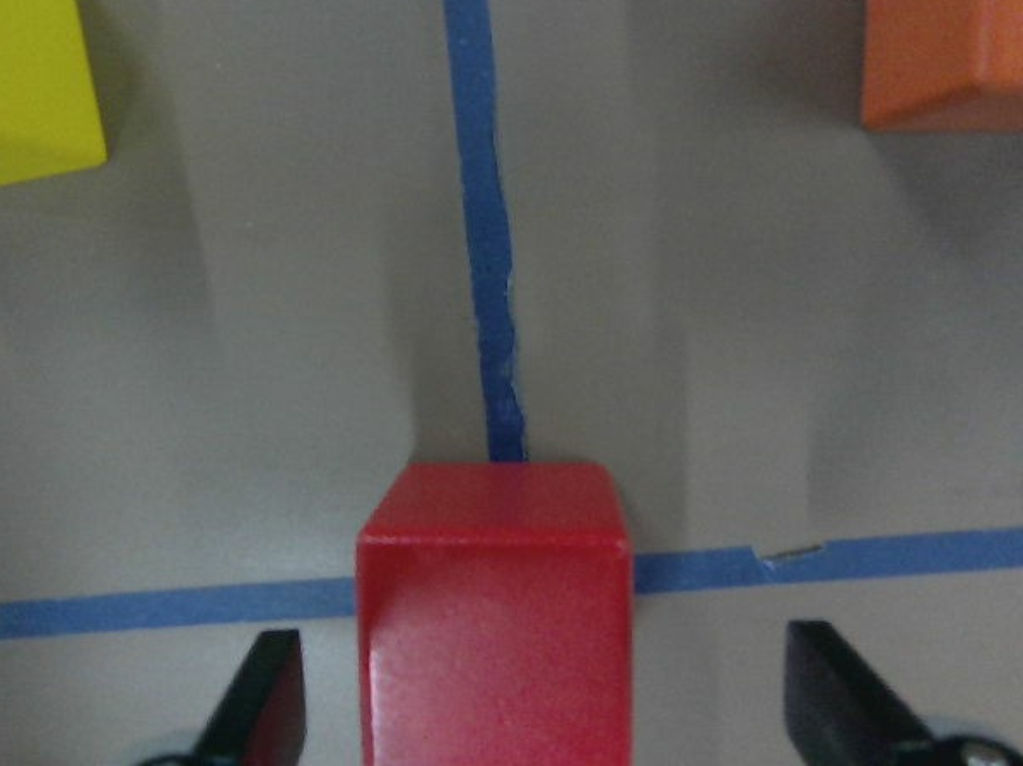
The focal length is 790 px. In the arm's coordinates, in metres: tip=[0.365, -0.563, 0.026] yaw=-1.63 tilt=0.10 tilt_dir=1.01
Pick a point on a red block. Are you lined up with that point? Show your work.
Red block: at (494, 577)
Where the gripper would land: (538, 642)
Error right in the image ≈ -0.007 m
Error up in the image ≈ 0.020 m
Image right, in the arm's axes = (cos(yaw), sin(yaw)) = (cos(-1.63), sin(-1.63)) = (-0.059, -0.998)
Image up, in the arm's axes = (-sin(yaw), cos(yaw)) = (0.998, -0.059)
Move = error right * image right + error up * image up = -0.007 * (-0.059, -0.998) + 0.020 * (0.998, -0.059) = (0.020, 0.006) m
New position = tip + move = (0.365, -0.563) + (0.020, 0.006) = (0.385, -0.557) m
Length of the move = sqrt(0.020^2 + 0.006^2) = 0.021 m
Lined up (within 0.02 m)? 0.021 >= 0.02, so no
